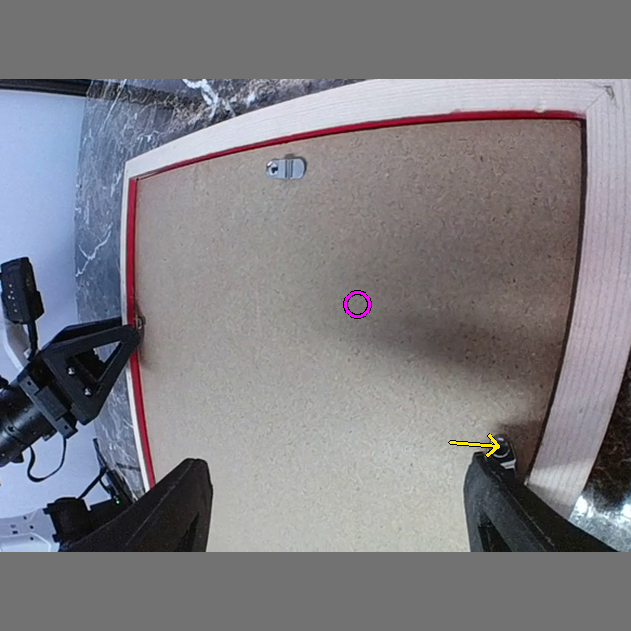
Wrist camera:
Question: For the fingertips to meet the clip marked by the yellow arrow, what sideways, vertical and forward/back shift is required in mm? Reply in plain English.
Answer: 47 millimeters to the right, 5 millimeters up and 5 millimeters forward in the gripper frame.

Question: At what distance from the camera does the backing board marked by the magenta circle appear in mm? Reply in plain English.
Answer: Looks like 126 millimeters.

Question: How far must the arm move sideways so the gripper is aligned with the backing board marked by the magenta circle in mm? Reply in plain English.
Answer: 7 millimeters to the right to line up with the backing board marked by the magenta circle.

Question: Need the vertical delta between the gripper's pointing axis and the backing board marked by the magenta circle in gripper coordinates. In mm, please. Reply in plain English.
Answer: 29 millimeters up.

